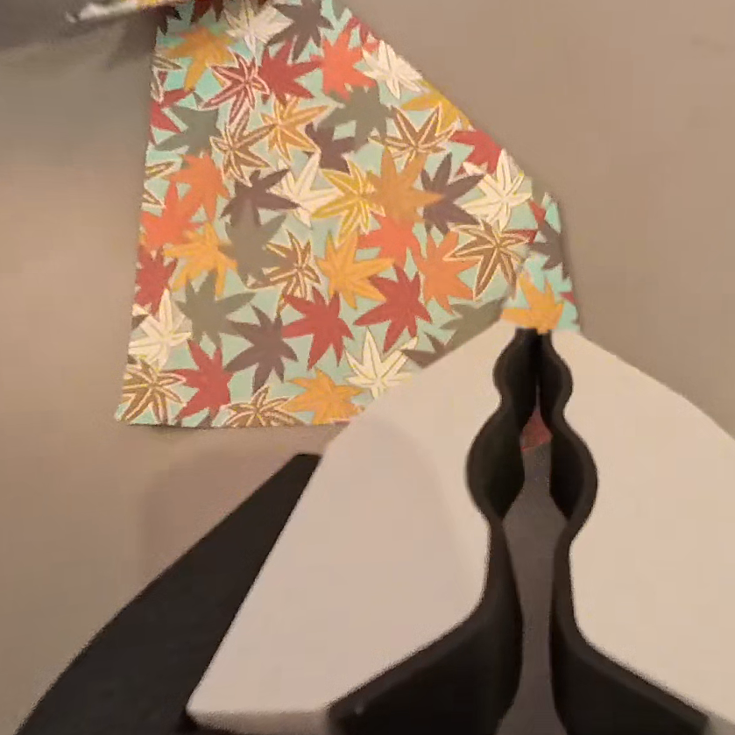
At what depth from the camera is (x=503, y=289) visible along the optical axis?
16.1cm

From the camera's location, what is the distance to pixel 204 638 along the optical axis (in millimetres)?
75

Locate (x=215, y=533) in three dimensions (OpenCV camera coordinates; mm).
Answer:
(-16, 19, 87)

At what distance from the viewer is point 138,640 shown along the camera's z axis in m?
0.076

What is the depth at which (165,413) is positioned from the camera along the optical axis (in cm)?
18.1

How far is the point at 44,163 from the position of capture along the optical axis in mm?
205

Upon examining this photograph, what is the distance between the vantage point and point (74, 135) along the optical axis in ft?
0.670

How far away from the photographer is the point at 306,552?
0.271ft

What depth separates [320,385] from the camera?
0.560 ft

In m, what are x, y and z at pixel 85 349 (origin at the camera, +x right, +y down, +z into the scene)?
(-0.063, -0.004, 0.191)

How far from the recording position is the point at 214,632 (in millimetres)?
75
